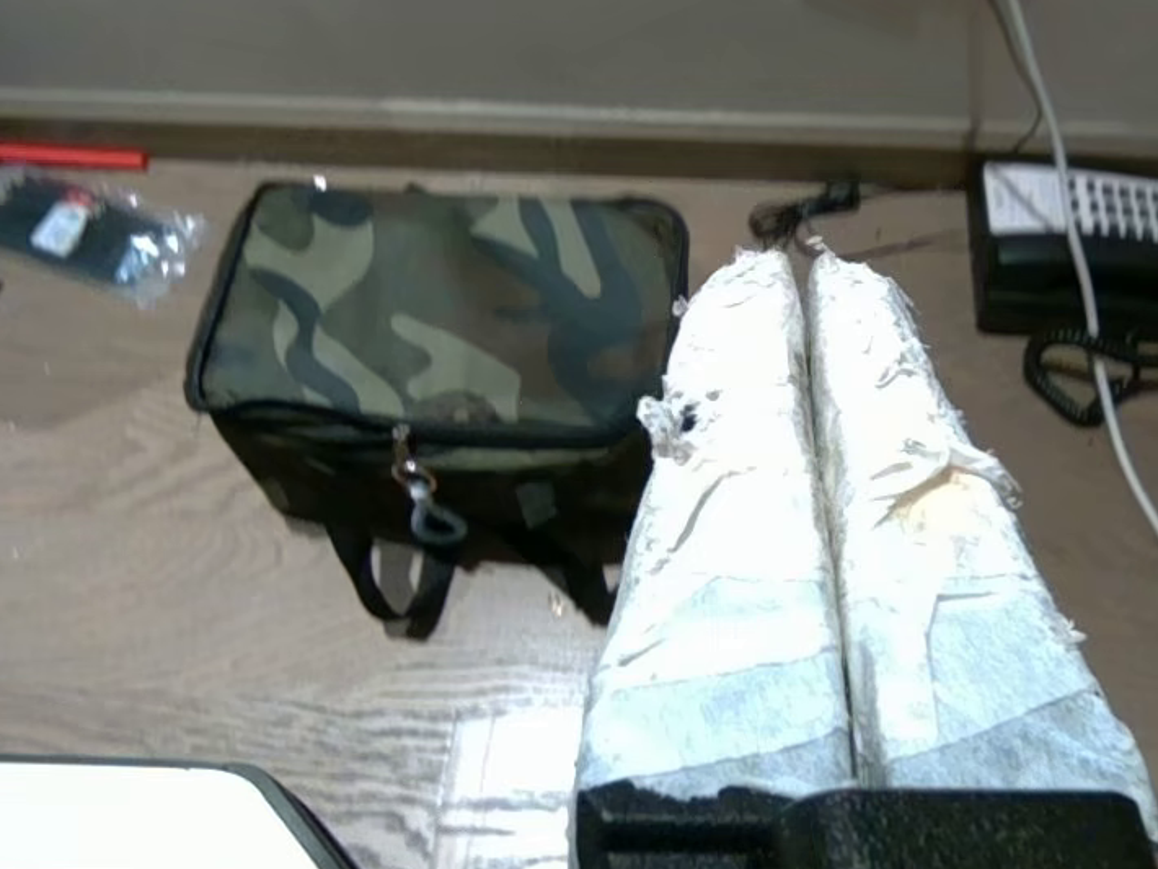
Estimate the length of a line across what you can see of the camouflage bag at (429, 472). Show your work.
Actual size: about 31.8 cm
Edges: (422, 637), (442, 195)
Size in the image = sqrt((442 - 422)^2 + (637 - 195)^2) = 442 px
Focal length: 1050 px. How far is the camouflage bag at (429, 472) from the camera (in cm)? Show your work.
Depth = focal length * actual size / size in the image = 1050 * 31.8 / 442 = 75.5 cm
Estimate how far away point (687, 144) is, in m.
0.94
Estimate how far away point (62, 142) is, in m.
0.98
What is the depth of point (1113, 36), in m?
0.83
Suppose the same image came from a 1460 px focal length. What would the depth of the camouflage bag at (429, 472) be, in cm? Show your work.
Depth = focal length * actual size / size in the image = 1460 * 31.8 / 442 = 105.0 cm
